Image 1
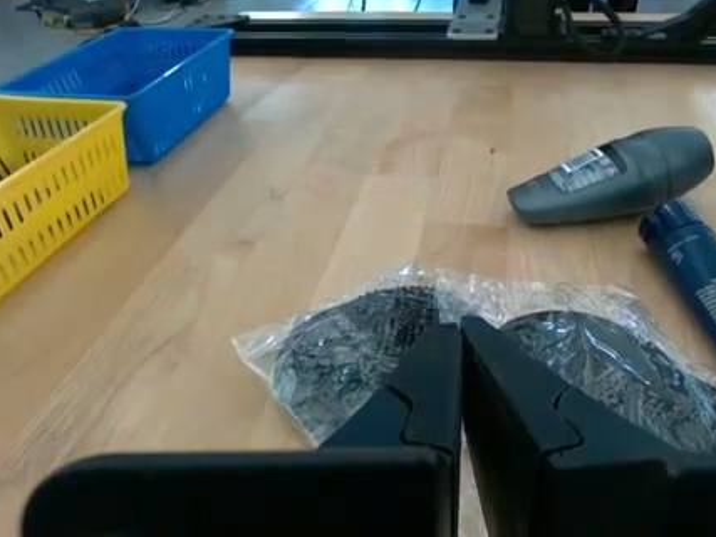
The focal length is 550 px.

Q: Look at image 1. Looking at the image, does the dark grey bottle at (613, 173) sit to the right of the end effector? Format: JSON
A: {"result": true}
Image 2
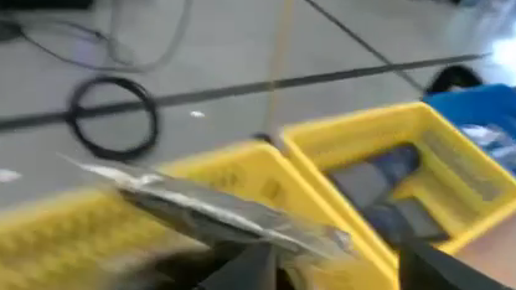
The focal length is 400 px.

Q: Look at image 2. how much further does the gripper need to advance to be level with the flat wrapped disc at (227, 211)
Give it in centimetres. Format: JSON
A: {"result_cm": 7.1}
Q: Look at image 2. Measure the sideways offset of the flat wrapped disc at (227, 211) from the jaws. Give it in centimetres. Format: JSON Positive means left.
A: {"left_cm": 4.2}
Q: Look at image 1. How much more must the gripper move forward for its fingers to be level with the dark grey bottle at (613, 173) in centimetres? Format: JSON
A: {"result_cm": 19.7}
